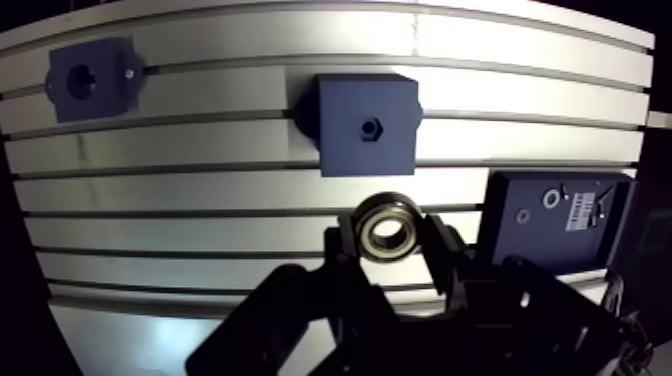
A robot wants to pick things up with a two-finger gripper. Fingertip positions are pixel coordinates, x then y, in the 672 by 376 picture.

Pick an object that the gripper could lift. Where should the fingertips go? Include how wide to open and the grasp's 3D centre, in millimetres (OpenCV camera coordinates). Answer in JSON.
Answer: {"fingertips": [[96, 33], [104, 122]], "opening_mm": 90, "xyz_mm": [-217, -111, 318]}

